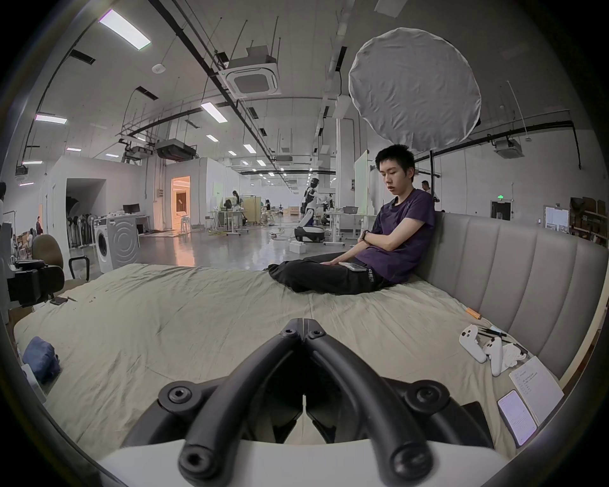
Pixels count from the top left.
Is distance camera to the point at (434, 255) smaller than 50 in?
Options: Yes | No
Yes
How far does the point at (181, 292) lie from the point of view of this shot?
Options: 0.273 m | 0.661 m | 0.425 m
0.661 m
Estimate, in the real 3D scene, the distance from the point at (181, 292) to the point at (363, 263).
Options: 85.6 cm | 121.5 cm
85.6 cm
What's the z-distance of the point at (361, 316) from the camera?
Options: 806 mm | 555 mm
555 mm
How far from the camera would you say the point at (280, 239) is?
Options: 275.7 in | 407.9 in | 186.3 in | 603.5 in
186.3 in
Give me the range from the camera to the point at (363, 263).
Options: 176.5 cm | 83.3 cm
83.3 cm
